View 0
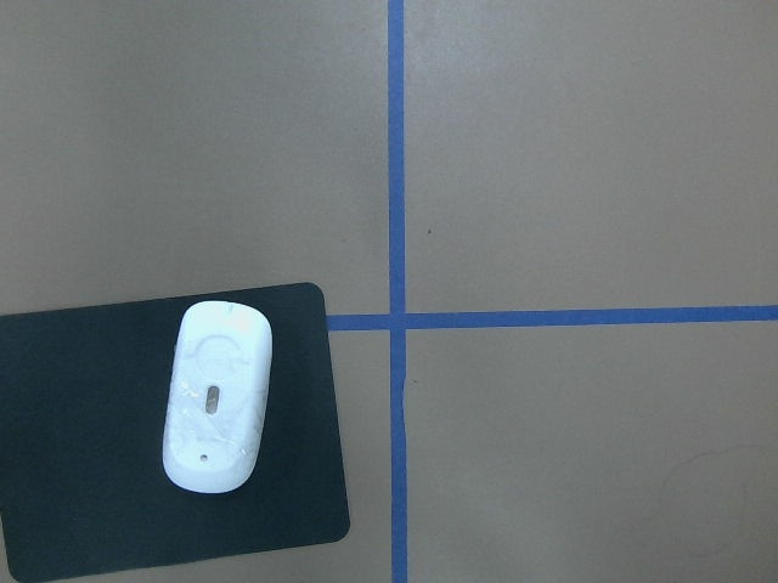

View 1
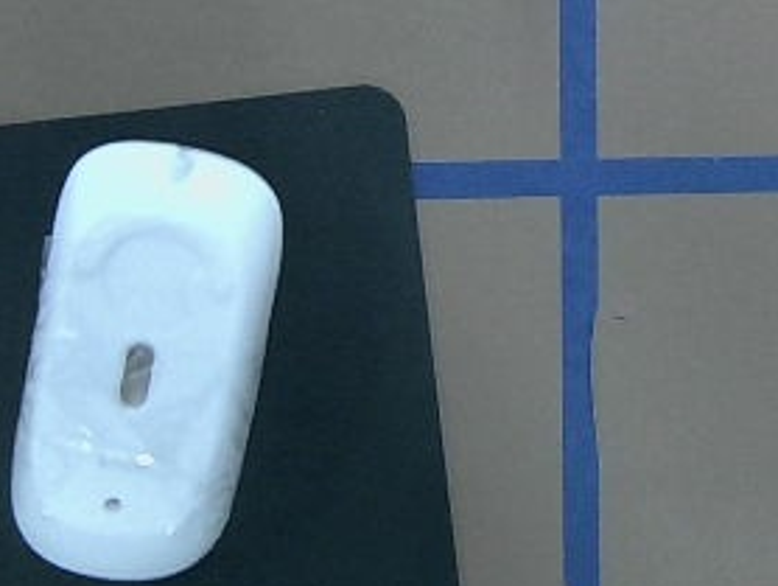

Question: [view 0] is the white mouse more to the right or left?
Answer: left

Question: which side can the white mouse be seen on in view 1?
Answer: left

